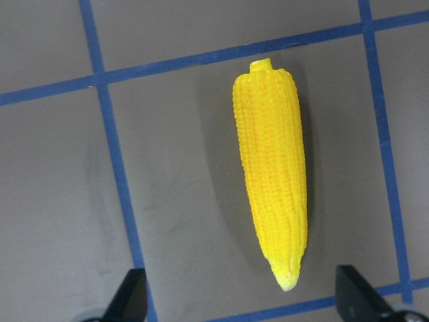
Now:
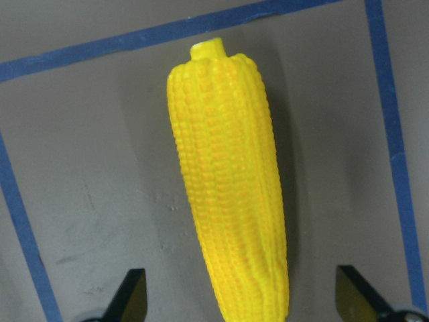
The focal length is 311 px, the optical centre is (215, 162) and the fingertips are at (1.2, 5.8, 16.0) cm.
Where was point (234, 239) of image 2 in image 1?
[274, 185]
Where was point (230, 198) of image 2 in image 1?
[273, 158]
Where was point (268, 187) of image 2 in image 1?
[297, 153]
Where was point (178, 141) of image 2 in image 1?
[240, 123]
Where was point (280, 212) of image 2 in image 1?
[304, 172]
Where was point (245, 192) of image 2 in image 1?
[283, 154]
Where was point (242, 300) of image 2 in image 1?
[277, 229]
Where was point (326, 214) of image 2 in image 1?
[334, 183]
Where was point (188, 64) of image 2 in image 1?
[251, 73]
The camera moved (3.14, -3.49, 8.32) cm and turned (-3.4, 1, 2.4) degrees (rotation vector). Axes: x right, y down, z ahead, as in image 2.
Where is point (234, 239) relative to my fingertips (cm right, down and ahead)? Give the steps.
Match in image 1: (274, 185)
Lens distortion: small
Corrected for the turn = (274, 185) rotated by (3.4, -1, -2.4) degrees = (269, 164)
Shift in y = 164 − 239 = -75 px
Pixels from centre = 164 − 162 = 2 px
Depth = (focal length × move down − pixels from centre × move ahead) / shift = (311 × (-3.49) − 2 × 8.32) / (-75) = (-1085.39 − 16.64) / (-75) = -1102.03 / (-75) = 14.7 cm
Right of the camera = (x − centre x) × depth / focal length = (234 − 215) × 14.7 / 311 = 0.9 cm
Down from the camera = (y − centre y) × depth / focal length = (239 − 162) × 14.7 / 311 = 3.6 cm
Offset = (right, down, depth) − fingertips = (0.9, 3.6, 14.7) − (1.2, 5.8, 16.0) = (-0.3, -2.2, -1.3) cm
Between the fingers? no
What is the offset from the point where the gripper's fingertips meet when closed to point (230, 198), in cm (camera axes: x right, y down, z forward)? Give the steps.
Match in image 1: (273, 158)
Lens distortion: small
Corrected for the turn = (273, 158) rotated by (3.4, -1, -2.4) degrees = (267, 137)
Shift in y = 137 − 198 = -61 px
Pixels from centre = 137 − 162 = -25 px
Depth = (focal length × move down − pixels from centre × move ahead) / shift = (311 × (-3.49) − (-25) × 8.32) / (-61) = (-1085.39 − (-208)) / (-61) = -877.39 / (-61) = 14.4 cm
Right of the camera = (x − centre x) × depth / focal length = (230 − 215) × 14.4 / 311 = 0.7 cm
Down from the camera = (y − centre y) × depth / focal length = (198 − 162) × 14.4 / 311 = 1.7 cm
Offset = (right, down, depth) − fingertips = (0.7, 1.7, 14.4) − (1.2, 5.8, 16.0) = (-0.5, -4.1, -1.6) cm
Between the fingers? no
